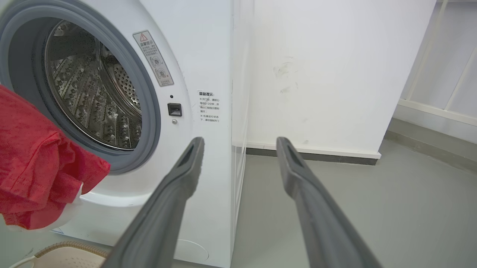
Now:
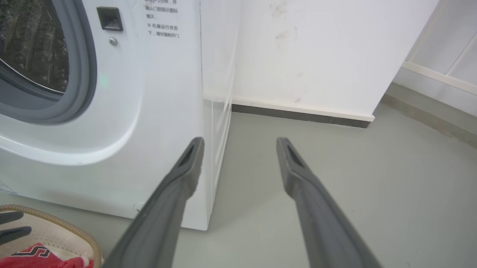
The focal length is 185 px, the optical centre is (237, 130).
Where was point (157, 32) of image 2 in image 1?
[205, 119]
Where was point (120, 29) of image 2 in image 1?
[180, 115]
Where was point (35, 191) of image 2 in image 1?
[83, 230]
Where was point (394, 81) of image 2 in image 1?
[397, 117]
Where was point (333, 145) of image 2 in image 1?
[343, 183]
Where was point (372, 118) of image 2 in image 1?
[378, 155]
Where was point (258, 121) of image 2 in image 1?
[271, 162]
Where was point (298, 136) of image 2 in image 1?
hidden
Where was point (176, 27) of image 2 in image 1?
[217, 116]
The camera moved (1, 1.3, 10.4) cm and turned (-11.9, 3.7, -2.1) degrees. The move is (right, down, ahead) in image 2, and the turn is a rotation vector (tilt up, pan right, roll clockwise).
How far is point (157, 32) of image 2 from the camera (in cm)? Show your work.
Match in image 1: (205, 119)
Lens distortion: small
Corrected for the turn = (205, 119) rotated by (11.9, -3.7, 2.1) degrees = (192, 77)
Disparity in y = 77 − 32 = 45 px
Pixels from centre = 77 − 130 = -53 px
Depth = (focal length × move down − pixels from centre × move ahead) / disparity = (185 × 1.3 − (-53) × 10.4) / 45 = (240.5 − (-551.2)) / 45 = 791.7 / 45 = 17.6 cm
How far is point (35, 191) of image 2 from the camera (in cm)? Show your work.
Match in image 1: (83, 230)
Lens distortion: too large to triangulate
Depth ≈ 43.5 cm
